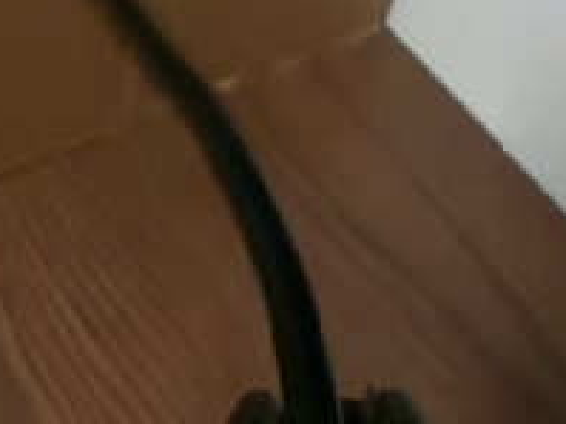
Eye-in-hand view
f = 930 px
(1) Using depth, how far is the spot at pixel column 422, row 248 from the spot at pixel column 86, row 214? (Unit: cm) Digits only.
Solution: 20.9
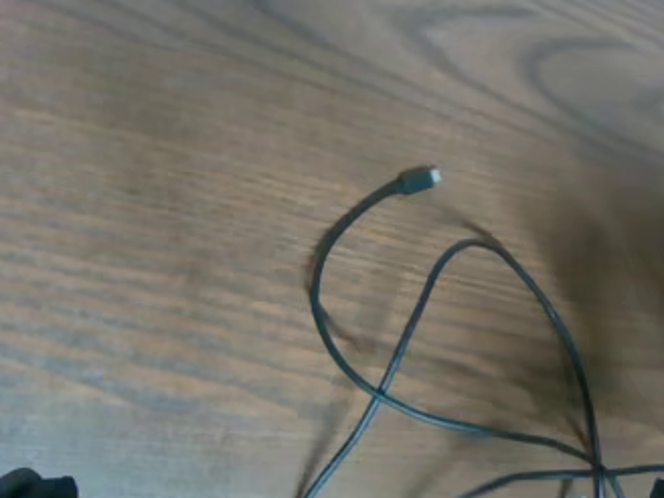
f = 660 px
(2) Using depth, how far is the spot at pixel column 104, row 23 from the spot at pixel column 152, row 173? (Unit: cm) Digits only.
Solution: 8.3
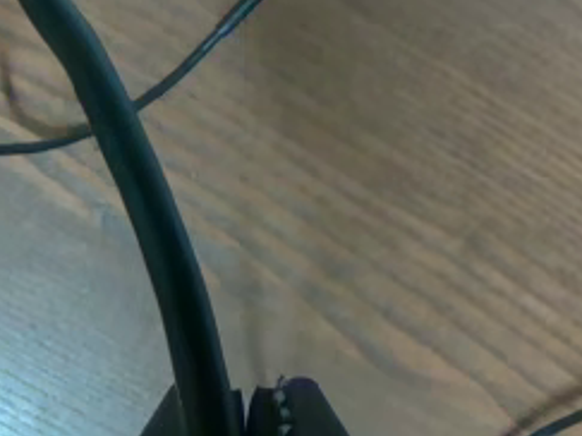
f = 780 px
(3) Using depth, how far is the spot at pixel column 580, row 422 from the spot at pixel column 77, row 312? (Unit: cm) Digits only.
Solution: 23.4
